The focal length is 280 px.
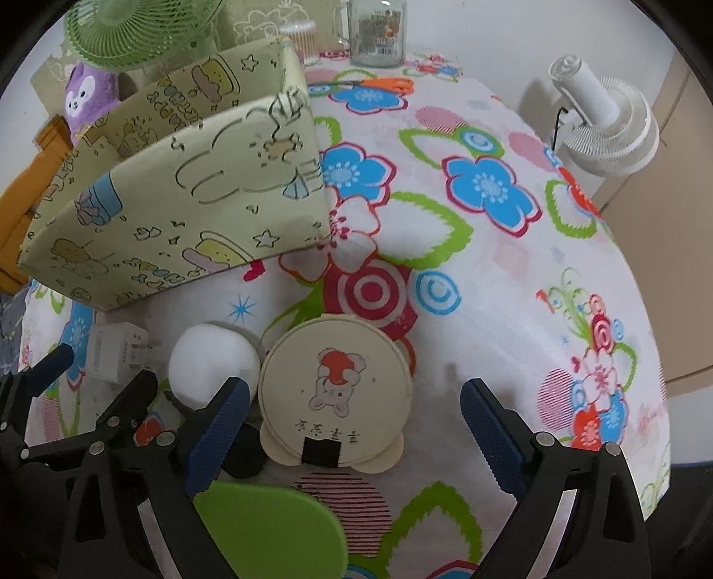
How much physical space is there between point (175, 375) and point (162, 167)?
10.4 centimetres

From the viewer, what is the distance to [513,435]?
69mm

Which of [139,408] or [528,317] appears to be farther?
[528,317]

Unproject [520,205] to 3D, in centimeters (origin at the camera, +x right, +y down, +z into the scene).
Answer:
(12.6, -7.5, 17.0)

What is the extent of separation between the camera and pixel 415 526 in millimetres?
103

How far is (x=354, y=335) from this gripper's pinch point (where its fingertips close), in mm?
22

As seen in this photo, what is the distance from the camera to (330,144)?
199 mm

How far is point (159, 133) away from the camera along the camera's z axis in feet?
0.53

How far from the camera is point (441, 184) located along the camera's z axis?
0.583 ft

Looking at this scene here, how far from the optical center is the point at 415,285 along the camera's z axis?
15.0 centimetres

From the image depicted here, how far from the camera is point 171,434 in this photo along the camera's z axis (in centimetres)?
6.6

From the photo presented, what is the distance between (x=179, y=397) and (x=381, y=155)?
21.4 cm

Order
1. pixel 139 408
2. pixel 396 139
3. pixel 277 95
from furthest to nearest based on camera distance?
1. pixel 396 139
2. pixel 139 408
3. pixel 277 95

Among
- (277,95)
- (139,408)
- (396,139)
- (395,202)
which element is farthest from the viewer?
(396,139)

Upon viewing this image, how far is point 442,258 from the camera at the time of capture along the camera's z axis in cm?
15.5

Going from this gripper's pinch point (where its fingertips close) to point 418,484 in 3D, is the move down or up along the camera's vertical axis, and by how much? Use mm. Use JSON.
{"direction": "down", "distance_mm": 52}

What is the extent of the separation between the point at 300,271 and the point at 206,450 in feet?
0.37

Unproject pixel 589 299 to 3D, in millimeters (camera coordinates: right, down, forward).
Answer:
(166, -4, 141)

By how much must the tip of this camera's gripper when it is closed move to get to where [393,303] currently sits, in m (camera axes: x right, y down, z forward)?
(0.020, -0.037, 0.018)

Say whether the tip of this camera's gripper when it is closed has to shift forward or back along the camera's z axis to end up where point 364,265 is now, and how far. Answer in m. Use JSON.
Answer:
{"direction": "forward", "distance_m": 0.027}

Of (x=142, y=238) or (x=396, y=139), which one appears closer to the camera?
(x=142, y=238)

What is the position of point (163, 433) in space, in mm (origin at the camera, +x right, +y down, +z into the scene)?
(-61, 41, 65)

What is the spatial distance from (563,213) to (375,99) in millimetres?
216

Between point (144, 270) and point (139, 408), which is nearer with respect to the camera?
point (139, 408)

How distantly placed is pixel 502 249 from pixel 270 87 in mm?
216

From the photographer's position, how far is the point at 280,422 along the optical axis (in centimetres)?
12.0

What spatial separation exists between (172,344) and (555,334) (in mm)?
237
